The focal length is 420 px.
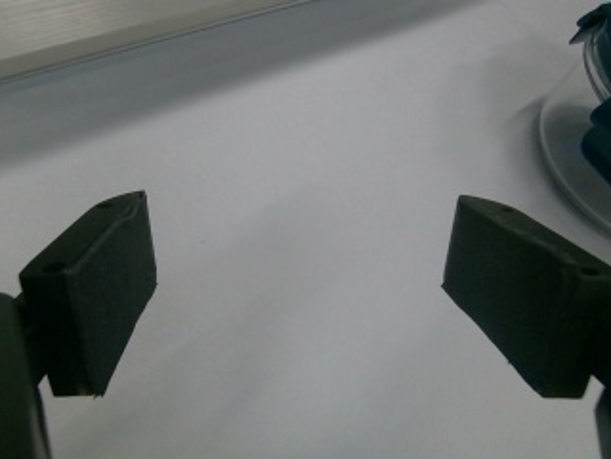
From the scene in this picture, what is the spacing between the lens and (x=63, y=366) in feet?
0.24

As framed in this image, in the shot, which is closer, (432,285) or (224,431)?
(224,431)

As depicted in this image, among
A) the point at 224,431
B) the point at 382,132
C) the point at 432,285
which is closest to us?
the point at 224,431

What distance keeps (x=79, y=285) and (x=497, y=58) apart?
32.8 centimetres

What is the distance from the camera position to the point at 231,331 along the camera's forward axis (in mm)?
162

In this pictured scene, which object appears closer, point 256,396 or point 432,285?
point 256,396

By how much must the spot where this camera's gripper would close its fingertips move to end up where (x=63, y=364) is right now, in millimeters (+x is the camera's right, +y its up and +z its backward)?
(-40, -29, 35)

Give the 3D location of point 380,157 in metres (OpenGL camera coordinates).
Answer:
(0.041, 0.039, -0.232)

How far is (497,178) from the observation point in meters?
0.25

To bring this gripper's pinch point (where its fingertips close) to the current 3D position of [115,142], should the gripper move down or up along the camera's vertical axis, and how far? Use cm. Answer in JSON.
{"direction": "up", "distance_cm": 3.6}

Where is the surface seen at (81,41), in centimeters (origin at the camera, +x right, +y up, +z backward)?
(-11.0, 9.2, -19.3)

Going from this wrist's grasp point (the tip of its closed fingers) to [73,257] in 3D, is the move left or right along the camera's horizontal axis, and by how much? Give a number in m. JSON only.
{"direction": "left", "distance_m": 0.038}

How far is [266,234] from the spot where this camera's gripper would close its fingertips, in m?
0.08

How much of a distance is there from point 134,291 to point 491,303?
0.264ft

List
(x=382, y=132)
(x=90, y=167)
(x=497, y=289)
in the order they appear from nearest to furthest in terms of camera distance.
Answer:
(x=497, y=289) < (x=90, y=167) < (x=382, y=132)

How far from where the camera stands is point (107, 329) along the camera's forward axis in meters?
0.08

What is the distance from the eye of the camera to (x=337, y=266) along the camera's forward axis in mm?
191

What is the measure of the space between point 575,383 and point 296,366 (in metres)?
0.10

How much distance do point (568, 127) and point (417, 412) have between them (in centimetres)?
21.4

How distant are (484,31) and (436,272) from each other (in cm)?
21.8

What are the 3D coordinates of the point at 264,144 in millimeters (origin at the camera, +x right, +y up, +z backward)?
(-21, 43, -211)

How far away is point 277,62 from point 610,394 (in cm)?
22.2

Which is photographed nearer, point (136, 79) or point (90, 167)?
point (90, 167)

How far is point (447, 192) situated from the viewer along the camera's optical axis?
23.4 centimetres

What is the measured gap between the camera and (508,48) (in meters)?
0.32

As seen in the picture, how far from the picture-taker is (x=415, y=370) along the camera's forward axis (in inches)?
7.04

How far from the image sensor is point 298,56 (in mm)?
251
